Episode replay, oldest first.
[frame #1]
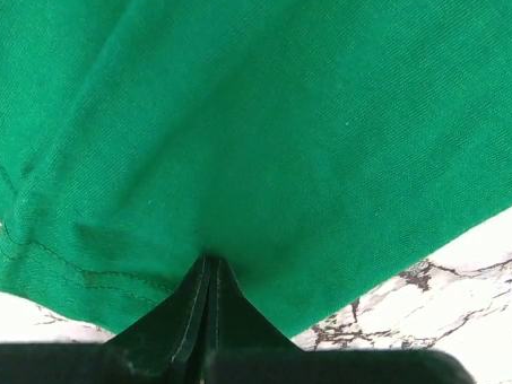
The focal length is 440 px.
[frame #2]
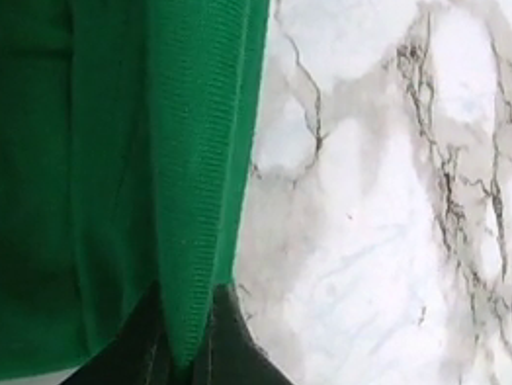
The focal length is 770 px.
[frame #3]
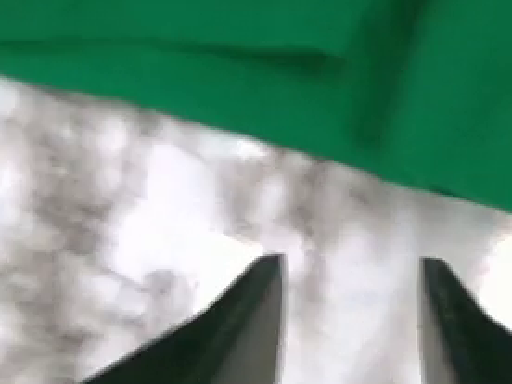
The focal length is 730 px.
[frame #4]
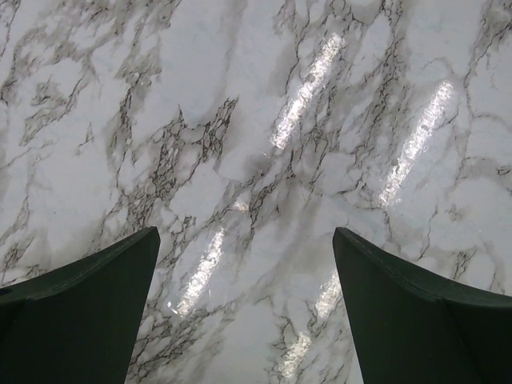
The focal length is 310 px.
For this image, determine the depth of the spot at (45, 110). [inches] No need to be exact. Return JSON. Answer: {"value_in": 12}
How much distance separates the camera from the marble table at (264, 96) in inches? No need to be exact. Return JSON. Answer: {"value_in": 12}
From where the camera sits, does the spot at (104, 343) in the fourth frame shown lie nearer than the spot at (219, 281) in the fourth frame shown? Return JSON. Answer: {"value": true}
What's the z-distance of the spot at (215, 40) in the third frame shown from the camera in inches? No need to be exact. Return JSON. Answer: {"value_in": 11}
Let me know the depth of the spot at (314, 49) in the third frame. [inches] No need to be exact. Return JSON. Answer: {"value_in": 11}
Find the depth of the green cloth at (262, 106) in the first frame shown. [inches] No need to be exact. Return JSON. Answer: {"value_in": 4}
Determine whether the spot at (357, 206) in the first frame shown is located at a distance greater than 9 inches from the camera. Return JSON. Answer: {"value": false}
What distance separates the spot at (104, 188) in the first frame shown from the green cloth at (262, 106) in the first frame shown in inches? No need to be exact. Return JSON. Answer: {"value_in": 2}
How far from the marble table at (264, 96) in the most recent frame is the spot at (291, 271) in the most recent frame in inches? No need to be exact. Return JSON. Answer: {"value_in": 7}
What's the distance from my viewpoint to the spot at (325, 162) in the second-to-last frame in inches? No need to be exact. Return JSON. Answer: {"value_in": 11}
